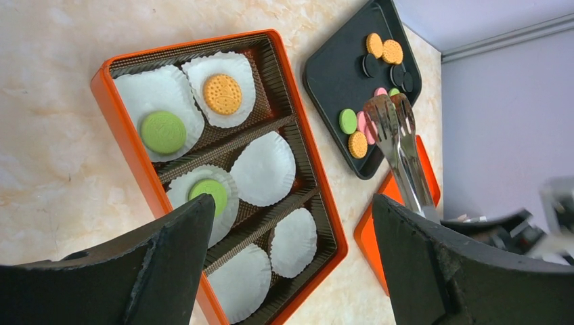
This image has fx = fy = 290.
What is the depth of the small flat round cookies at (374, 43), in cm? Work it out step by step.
Actual size ≈ 4.4 cm
Opposite edges: (374, 33), (374, 55)
Size in the image = 55 - 33 = 22 px
Depth = focal length × actual size / size in the image = 290 × 4.4 / 22 = 58.0 cm
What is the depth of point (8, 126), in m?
0.229
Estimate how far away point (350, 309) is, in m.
0.517
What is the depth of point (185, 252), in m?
0.111
